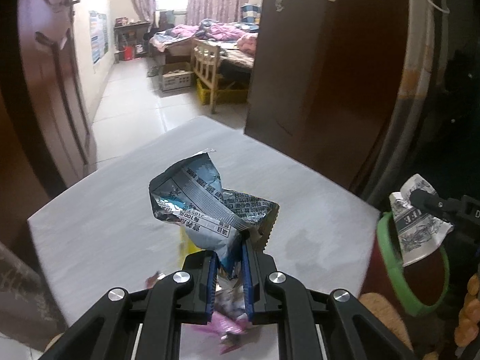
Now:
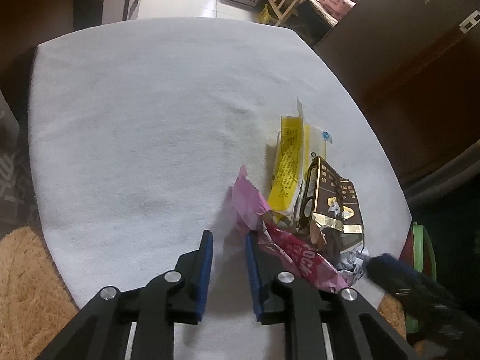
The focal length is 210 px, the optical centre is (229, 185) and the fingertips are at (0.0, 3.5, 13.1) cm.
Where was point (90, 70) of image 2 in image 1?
[68, 233]
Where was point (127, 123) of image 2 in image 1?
[102, 260]
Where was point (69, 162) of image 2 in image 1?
[75, 291]
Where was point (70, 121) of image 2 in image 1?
[69, 268]
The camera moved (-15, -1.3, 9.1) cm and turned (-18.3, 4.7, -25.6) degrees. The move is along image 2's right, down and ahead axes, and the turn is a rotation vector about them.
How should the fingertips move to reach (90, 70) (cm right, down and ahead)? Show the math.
Same point in image 1: (68, 233)
Lens distortion: too large to triangulate
Depth ~ 16.2 cm
Right of the camera ~ -14.9 cm
Down from the camera ~ -12.3 cm
Offset = (right, down, depth) - fingertips = (-14.9, -12.3, 16.2) - (0.0, 3.5, 13.1) = (-14.9, -15.8, 3.1) cm
Would closing now pinch that exact spot? no
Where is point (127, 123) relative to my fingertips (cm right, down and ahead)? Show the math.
Same point in image 1: (102, 260)
Lens distortion: too large to triangulate
Depth ~ 16.3 cm
Right of the camera ~ -9.0 cm
Down from the camera ~ -5.5 cm
Offset = (right, down, depth) - fingertips = (-9.0, -5.5, 16.3) - (0.0, 3.5, 13.1) = (-9.0, -9.0, 3.2) cm
Would closing now pinch that exact spot? no
